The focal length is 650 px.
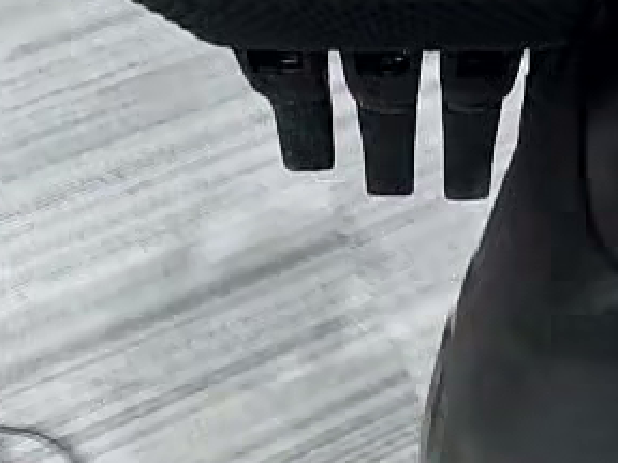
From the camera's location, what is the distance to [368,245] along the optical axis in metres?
0.59

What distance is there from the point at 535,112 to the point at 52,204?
0.60m

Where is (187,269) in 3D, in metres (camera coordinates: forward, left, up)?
(0.600, 0.101, -0.031)

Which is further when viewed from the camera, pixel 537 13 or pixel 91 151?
pixel 91 151

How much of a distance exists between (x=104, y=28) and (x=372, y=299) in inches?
13.59

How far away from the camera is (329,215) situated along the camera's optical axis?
59.6cm

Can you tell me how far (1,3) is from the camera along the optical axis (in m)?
0.64

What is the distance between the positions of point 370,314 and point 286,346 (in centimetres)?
7.6

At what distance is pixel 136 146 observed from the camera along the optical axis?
614 millimetres

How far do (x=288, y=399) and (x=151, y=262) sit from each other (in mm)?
167

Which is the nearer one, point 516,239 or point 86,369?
point 516,239

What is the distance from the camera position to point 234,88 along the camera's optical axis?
612 mm

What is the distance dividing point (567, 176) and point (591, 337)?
0.02 meters

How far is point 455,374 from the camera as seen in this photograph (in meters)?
0.10

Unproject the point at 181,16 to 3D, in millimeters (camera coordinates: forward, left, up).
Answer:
(80, 15, 26)

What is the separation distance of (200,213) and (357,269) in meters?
0.15

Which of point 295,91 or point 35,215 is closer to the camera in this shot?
point 295,91

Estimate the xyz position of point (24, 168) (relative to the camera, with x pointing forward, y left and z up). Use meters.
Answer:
(0.620, 0.239, 0.058)

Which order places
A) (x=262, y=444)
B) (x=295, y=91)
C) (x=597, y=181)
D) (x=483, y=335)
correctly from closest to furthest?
(x=597, y=181), (x=483, y=335), (x=295, y=91), (x=262, y=444)

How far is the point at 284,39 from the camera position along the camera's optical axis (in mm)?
84

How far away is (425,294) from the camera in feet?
1.92

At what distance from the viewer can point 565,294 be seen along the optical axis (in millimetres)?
73

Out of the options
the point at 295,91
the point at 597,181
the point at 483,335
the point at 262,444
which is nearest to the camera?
the point at 597,181
